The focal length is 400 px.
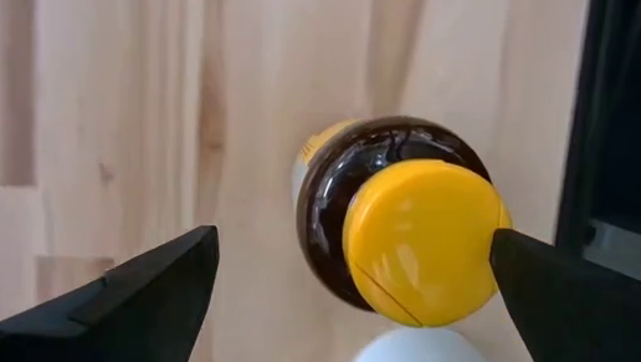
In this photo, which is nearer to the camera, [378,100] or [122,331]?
[122,331]

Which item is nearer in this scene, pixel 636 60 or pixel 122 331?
pixel 122 331

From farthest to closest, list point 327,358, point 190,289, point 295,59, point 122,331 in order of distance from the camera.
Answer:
point 327,358
point 295,59
point 190,289
point 122,331

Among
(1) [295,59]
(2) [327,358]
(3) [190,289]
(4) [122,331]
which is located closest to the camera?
(4) [122,331]

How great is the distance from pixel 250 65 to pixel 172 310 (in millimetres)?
172

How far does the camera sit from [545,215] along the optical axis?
0.25 m

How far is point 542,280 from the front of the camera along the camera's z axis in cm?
8.5

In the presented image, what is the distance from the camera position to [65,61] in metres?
0.22

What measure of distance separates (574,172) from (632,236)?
2.49 inches

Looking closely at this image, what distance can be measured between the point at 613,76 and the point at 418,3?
0.432 feet

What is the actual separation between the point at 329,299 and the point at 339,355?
38mm

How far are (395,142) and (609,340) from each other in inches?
2.99

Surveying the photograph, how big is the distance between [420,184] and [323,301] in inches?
6.55

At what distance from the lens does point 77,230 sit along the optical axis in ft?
0.76

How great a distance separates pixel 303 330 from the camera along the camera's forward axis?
0.25 metres

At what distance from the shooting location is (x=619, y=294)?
2.66 inches

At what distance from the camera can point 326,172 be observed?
0.425ft

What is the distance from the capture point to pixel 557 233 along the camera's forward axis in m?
0.26

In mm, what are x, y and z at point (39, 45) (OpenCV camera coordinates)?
(-152, -73, 216)

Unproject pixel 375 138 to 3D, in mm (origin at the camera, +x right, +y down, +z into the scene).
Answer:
(18, -14, 129)

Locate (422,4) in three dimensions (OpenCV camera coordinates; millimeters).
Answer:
(59, -102, 229)

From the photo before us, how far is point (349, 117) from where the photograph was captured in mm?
235

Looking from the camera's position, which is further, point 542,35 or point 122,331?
point 542,35
